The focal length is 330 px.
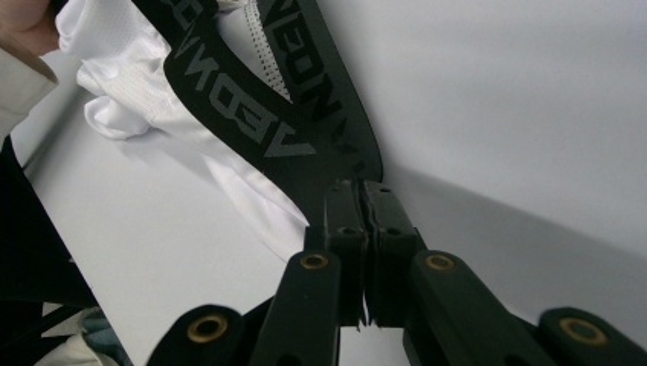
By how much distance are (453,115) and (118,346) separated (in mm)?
281

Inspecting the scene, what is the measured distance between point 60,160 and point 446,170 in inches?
14.82

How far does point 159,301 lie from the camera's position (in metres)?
0.194

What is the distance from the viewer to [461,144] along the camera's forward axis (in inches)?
4.74

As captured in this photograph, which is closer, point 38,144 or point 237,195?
point 237,195

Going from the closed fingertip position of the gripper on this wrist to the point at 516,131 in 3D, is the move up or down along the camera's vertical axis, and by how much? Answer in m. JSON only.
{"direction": "up", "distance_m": 0.026}

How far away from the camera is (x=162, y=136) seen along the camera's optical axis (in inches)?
9.31

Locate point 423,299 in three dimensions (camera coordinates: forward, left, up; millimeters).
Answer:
(63, -19, -22)

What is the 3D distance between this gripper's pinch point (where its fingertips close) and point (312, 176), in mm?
32

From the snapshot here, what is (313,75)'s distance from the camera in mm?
161

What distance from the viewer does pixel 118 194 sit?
0.829ft

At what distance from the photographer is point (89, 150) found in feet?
0.991

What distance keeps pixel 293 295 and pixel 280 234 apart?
0.097 metres

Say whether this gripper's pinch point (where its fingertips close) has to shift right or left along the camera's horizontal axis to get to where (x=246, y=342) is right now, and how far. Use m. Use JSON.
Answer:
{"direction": "left", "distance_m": 0.022}

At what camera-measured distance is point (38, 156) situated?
0.370 metres

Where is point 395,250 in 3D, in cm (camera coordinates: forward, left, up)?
(7.5, -1.7, -1.5)

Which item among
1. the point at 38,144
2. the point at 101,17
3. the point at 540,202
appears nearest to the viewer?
the point at 540,202

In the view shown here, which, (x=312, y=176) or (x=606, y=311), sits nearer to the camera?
(x=606, y=311)

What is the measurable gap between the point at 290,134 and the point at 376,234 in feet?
0.281

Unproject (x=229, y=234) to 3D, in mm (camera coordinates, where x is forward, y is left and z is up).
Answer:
(175, 49, -26)

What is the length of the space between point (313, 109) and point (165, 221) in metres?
0.125

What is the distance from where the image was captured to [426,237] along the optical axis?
119 millimetres

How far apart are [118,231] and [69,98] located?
0.728 feet

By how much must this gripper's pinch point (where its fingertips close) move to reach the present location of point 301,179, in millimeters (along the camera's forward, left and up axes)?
(30, 18, 10)

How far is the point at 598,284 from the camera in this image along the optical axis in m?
0.091

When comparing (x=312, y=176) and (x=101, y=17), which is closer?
(x=312, y=176)

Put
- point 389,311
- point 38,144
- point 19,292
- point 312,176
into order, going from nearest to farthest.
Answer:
point 389,311 → point 312,176 → point 38,144 → point 19,292
